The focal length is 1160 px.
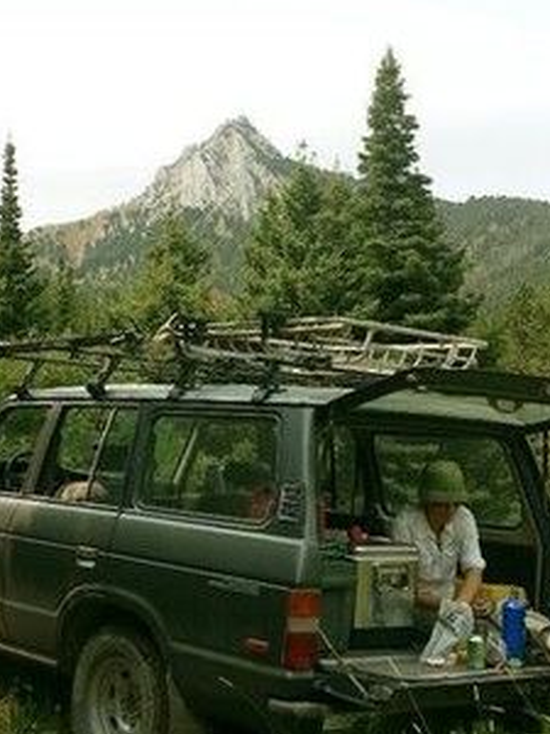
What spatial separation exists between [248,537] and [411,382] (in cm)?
115

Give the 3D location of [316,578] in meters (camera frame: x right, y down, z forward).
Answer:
(0.19, 0.95, 5.26)

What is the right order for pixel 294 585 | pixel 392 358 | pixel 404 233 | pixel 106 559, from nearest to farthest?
pixel 294 585 < pixel 106 559 < pixel 392 358 < pixel 404 233

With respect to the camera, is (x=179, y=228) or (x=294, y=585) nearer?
(x=294, y=585)

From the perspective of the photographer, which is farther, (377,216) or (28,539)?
(377,216)

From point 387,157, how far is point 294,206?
14.2 ft

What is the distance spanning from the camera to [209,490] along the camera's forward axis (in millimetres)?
5987

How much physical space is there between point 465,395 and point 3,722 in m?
3.72

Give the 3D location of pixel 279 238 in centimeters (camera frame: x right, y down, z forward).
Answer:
(13, -359, 3240)

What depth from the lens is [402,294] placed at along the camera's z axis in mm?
28248

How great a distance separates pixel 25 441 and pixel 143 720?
239 cm

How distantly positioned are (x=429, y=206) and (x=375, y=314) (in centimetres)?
309

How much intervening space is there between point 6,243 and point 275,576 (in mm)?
34329

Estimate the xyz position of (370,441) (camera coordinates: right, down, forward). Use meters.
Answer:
(0.54, 0.42, 6.66)

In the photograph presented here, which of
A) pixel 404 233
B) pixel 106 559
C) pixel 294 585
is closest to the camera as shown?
pixel 294 585

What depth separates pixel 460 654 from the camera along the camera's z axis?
5870 mm

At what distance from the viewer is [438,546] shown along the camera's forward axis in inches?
247

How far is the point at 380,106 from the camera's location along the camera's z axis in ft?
97.7

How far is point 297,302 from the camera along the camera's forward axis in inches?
1181

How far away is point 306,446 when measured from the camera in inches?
216

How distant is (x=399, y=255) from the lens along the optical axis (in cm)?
2809

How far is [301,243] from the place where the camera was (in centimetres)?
3173
